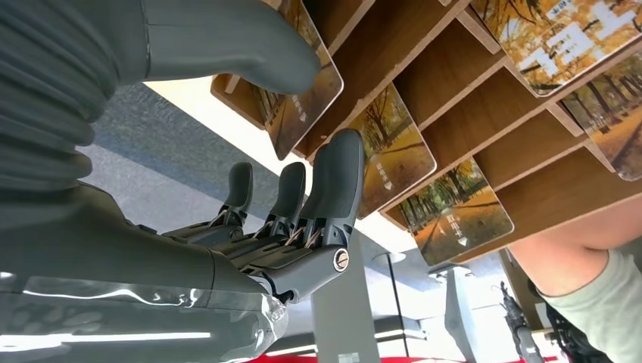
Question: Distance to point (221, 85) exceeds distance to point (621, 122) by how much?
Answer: Point (221, 85) is 3.2 centimeters farther back.

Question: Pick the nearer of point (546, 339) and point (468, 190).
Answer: Point (468, 190).

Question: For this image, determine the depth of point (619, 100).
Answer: 11.7 centimeters, roughly.

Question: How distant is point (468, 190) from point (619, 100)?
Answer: approx 6.4 centimeters

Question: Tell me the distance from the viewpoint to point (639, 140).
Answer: Somewhere near 11.4 centimeters.

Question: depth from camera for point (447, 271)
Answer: 337.0 centimeters.

